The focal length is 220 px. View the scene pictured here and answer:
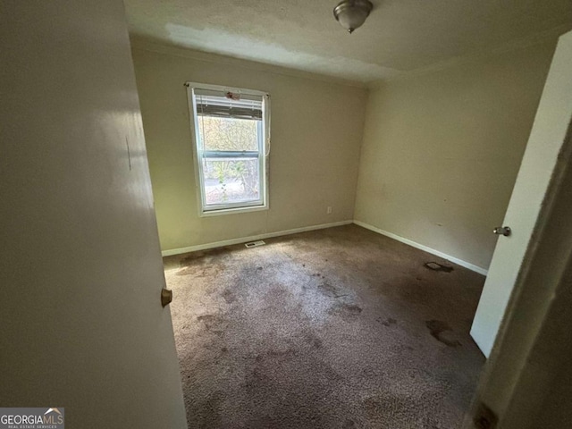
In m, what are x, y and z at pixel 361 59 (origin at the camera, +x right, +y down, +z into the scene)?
(0.86, -1.76, 2.46)

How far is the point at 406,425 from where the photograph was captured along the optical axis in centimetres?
108

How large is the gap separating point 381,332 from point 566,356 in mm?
1665

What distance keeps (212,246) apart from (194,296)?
3.53ft

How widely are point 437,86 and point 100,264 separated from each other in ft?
11.7

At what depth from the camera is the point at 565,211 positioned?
21 centimetres

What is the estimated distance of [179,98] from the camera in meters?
2.43

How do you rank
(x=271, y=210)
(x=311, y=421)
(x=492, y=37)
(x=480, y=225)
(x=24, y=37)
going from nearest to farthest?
(x=24, y=37) < (x=311, y=421) < (x=492, y=37) < (x=480, y=225) < (x=271, y=210)

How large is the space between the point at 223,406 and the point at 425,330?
1.50 m

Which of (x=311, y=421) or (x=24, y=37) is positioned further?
(x=311, y=421)

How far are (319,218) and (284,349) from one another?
8.26 ft

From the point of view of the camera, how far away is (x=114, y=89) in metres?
0.50

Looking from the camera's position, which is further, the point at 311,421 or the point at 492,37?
the point at 492,37

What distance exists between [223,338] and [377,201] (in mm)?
3069

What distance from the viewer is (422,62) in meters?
2.51

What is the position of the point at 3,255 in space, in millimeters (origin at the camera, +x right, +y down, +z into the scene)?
(-298, 43, 229)

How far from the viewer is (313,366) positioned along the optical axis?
4.50 ft

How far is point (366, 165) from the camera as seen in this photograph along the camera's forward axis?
3727 mm

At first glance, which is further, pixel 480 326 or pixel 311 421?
pixel 480 326

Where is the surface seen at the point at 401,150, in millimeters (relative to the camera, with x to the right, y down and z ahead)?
(1686, -931, 3164)

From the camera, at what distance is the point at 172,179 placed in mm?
2621

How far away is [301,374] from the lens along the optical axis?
4.35 ft

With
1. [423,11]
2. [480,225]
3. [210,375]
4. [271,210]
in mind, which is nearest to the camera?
[210,375]
